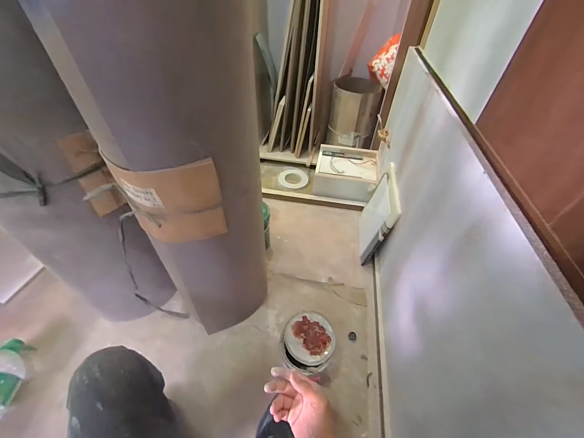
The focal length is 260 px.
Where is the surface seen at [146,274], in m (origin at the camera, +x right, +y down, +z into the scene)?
(-0.458, 0.174, 0.811)

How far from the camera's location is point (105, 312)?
0.852 meters

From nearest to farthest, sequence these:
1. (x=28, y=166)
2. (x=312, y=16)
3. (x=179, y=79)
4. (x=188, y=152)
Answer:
(x=179, y=79) → (x=188, y=152) → (x=28, y=166) → (x=312, y=16)

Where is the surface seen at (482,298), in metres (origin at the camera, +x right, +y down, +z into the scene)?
(0.330, 0.138, 0.444)

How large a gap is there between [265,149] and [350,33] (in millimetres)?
1154

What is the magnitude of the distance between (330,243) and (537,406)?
1002mm

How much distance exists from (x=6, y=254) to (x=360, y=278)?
1.611 metres

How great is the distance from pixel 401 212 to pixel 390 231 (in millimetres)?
102

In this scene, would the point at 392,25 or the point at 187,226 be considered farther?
the point at 392,25

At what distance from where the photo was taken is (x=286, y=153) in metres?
2.334

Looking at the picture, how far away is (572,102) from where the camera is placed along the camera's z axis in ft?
1.159

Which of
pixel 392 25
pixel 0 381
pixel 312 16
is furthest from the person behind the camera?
pixel 392 25

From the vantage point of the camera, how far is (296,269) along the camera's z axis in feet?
3.923

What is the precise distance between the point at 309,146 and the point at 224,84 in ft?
6.311

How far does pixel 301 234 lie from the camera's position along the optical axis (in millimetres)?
1333

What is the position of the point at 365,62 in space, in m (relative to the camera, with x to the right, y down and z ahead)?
(0.621, -1.321, 2.159)

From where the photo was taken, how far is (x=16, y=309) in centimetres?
101.0

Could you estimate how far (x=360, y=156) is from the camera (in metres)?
1.581

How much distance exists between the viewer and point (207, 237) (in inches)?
24.82

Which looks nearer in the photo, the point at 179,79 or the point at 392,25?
the point at 179,79

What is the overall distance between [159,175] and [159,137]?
2.95 inches

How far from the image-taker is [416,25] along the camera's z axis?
1.259m

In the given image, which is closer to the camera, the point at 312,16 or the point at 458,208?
the point at 458,208
